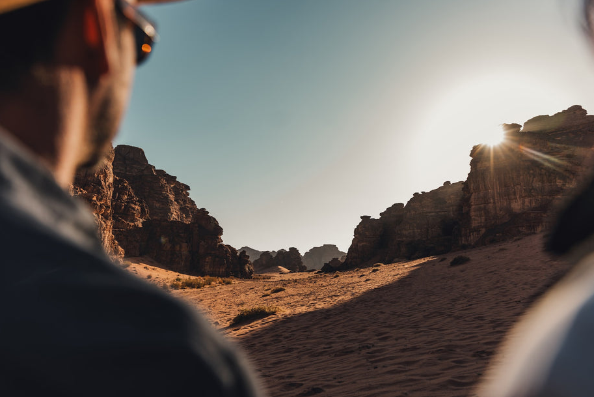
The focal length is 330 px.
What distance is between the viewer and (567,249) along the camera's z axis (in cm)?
63

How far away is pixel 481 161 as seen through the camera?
135 feet

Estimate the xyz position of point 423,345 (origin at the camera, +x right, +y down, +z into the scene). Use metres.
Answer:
(2.09, 2.40, 5.30)

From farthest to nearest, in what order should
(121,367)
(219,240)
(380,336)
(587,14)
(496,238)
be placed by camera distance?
(219,240) > (496,238) > (380,336) > (587,14) > (121,367)

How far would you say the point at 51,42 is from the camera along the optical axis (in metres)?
0.69

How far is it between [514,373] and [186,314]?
1.49ft

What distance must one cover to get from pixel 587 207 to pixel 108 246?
32.5 m

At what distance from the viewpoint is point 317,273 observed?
5221cm

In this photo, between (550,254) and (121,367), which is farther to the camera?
(550,254)

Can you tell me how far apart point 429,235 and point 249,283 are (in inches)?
1280

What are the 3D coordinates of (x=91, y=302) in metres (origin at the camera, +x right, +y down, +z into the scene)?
(-0.28, 0.14, 0.45)

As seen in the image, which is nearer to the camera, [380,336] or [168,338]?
[168,338]

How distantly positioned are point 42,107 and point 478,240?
1614 inches

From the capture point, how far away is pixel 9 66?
0.64 meters

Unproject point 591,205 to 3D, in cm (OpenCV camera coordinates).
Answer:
(54, 1, 58)

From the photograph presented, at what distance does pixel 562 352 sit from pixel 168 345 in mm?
463

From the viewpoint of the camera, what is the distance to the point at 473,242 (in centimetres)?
3722

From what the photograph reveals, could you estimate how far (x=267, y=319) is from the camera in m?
10.1

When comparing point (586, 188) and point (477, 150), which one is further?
point (477, 150)

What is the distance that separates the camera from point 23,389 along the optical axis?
1.25ft

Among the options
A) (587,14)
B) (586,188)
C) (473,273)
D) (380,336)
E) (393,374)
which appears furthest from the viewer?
(473,273)

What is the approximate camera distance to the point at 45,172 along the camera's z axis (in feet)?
1.89

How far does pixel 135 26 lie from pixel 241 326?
9947mm
